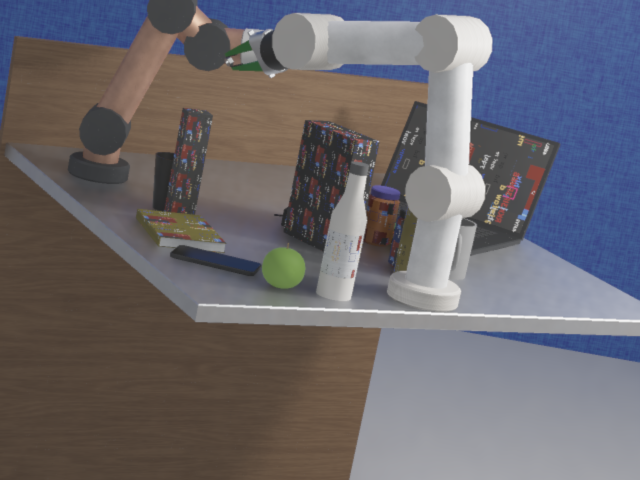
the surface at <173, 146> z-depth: 3.7 m
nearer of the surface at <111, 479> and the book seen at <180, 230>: the book seen at <180, 230>
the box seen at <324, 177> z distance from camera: 3.2 m
